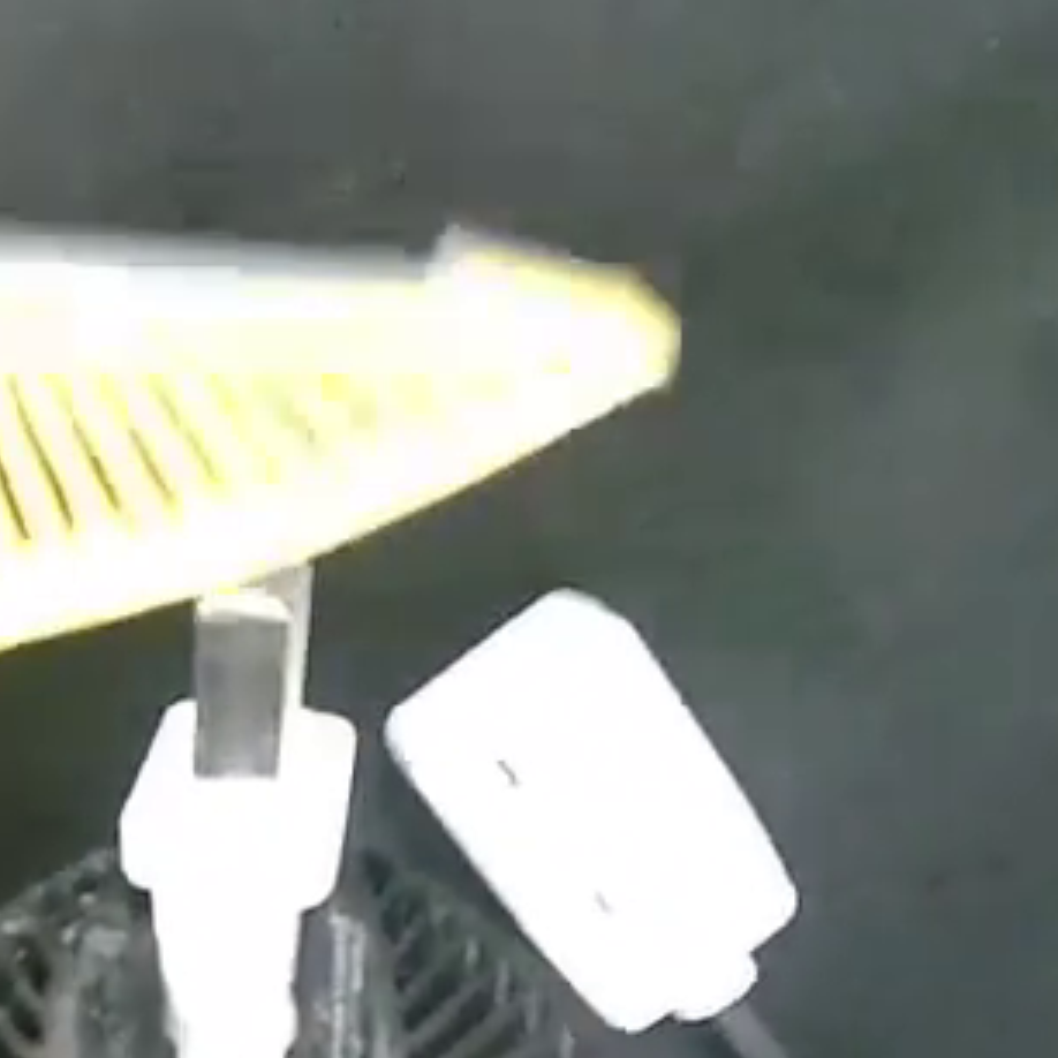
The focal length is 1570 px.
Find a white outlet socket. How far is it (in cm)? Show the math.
Location: (592, 810)
Edge pixels: (477, 644), (739, 1000)
Span in the image = sqrt((739 - 477)**2 + (1000 - 644)**2) = 442 px
Physical span ~ 5.5 cm
Depth = focal length * physical span / span in the image = 1570 * 5.5 / 442 = 19.5 cm
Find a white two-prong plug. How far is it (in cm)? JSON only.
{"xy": [229, 876], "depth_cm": 11.8}
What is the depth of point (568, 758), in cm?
18.2
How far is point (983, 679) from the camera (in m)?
0.206
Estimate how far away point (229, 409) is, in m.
0.101
